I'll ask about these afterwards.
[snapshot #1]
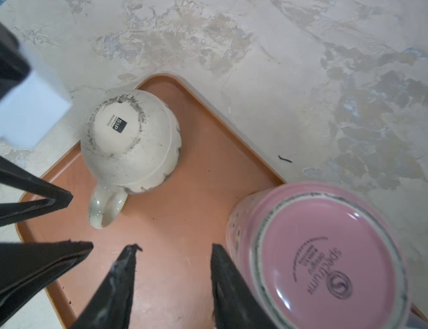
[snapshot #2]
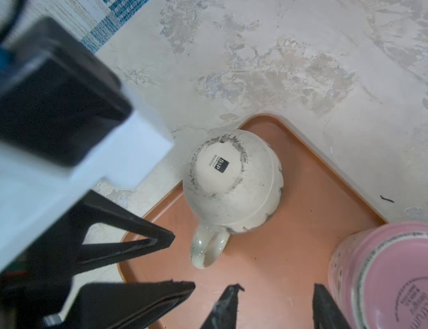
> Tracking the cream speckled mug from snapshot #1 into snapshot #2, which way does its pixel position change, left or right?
right
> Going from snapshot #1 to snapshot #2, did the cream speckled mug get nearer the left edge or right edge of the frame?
right edge
